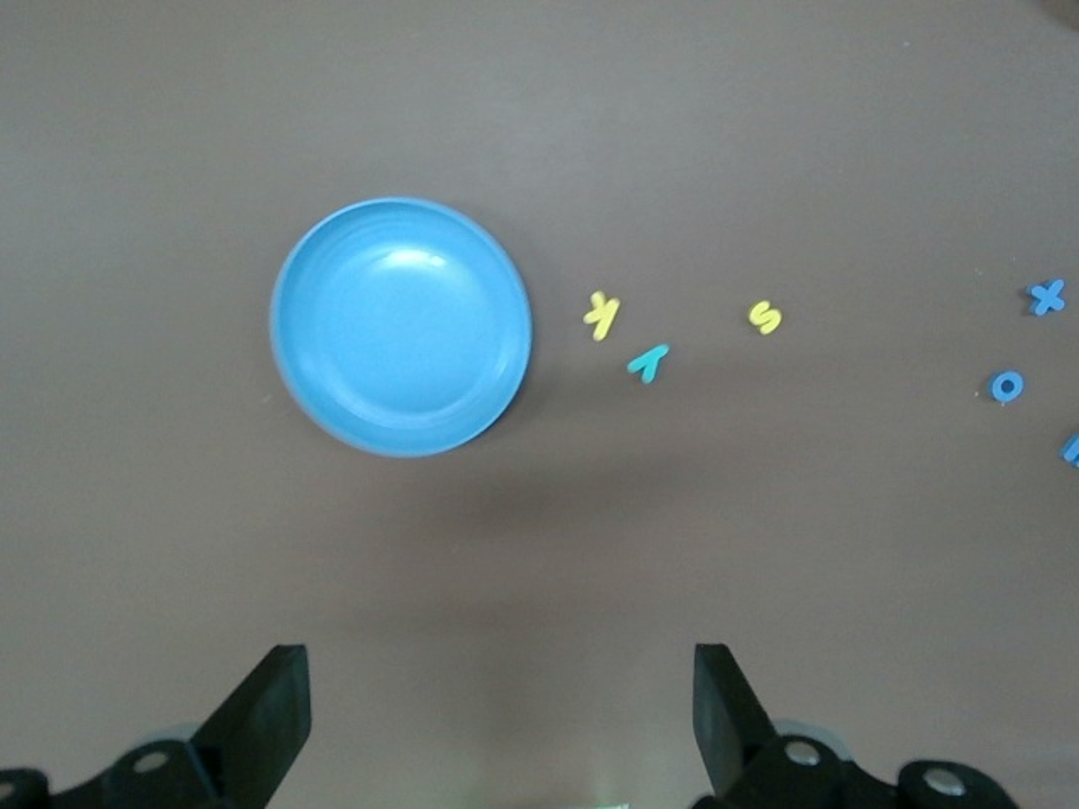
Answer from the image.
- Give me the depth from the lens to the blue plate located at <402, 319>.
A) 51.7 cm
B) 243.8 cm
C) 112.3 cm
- A
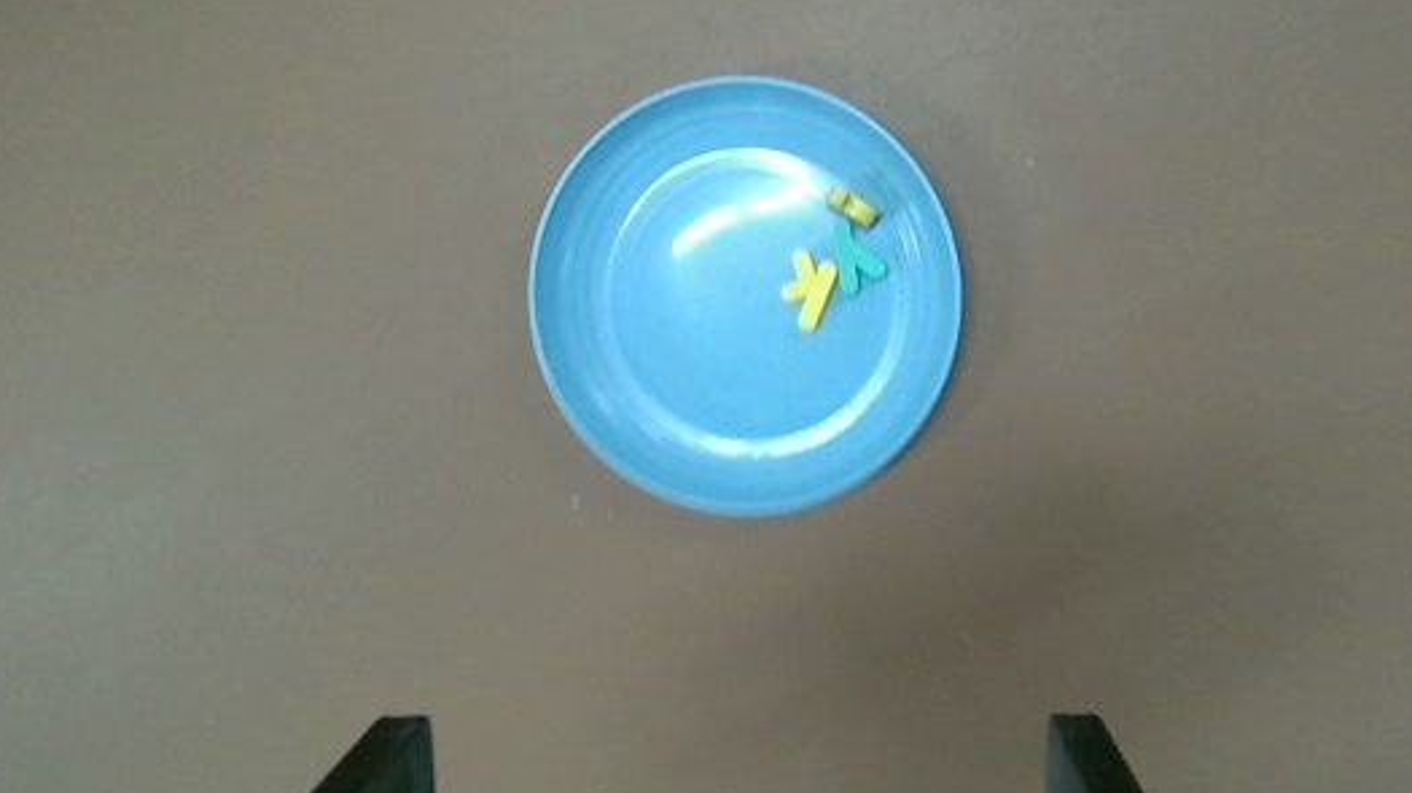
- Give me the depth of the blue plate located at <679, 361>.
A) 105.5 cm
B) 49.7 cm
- B
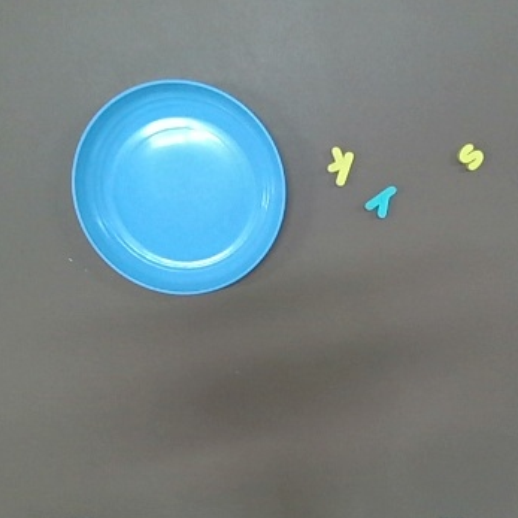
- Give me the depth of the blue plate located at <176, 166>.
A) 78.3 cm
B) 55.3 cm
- B
